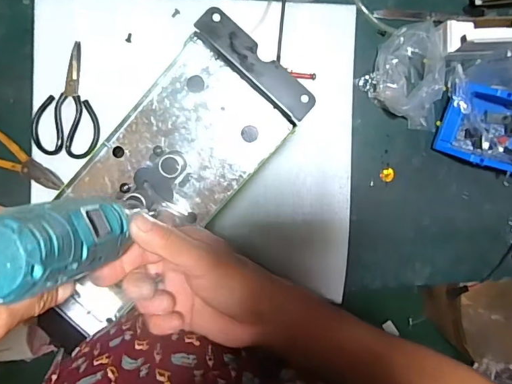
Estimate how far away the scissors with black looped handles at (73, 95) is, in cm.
67.0
